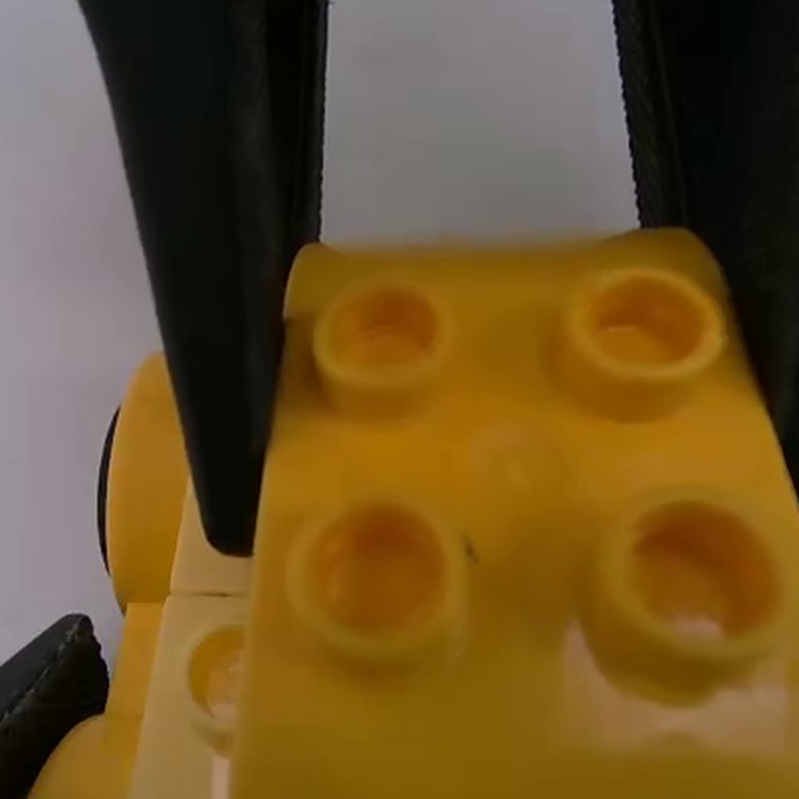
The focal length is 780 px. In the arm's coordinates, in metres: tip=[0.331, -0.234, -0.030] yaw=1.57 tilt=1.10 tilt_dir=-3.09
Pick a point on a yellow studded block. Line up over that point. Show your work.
Yellow studded block: pixel (520, 472)
Where the gripper would land: (332, 661)
Offset right in the image ≈ 0.019 m
Offset up in the image ≈ -0.002 m
Image right, in the arm's axes = (cos(yaw), sin(yaw)) = (cos(1.57), sin(1.57)) = (0.001, 1.000)
Image up, in the arm's axes = (-sin(yaw), cos(yaw)) = (-1.000, 0.001)
Move = offset right × image right + offset up × image up = 0.019 × (0.001, 1.000) + (-0.002) × (-1.000, 0.001) = (0.002, 0.019) m
Goal = tip + move = (0.331, -0.234) + (0.002, 0.019) = (0.333, -0.215) m
Distance to move = √(0.002² + 0.019²) = 0.019 m
Lined up before the move (within 0.02 m)? 0.019 < 0.02, so yes
